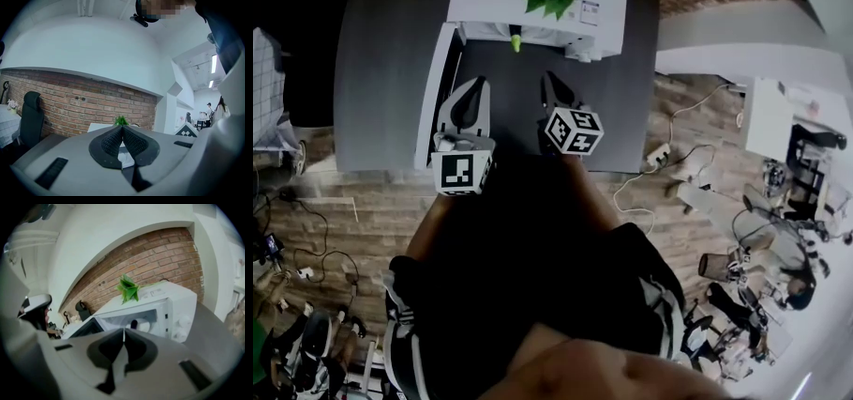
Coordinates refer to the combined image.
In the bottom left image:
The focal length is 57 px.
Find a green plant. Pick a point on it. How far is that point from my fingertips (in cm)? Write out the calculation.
Where the fingertips would meet: pixel (119, 328), depth ≈ 10.7 cm
Green plant: pixel (128, 289), depth ≈ 24.7 cm
Ahead = object depth - fingertip depth = 24.7 - 10.7 = 14.0 cm
Right of the fingertips ≈ 2.8 cm
Down from the fingertips ≈ -10.4 cm
Total distance = √(ahead² + right² + down²) = √(14.0² + 2.8² + (-10.4)²) = 17.7 cm
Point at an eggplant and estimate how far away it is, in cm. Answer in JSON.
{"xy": [132, 324], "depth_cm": 32.5}
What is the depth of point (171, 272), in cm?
37.6
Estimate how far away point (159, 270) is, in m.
0.41
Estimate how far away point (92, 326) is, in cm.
25.9
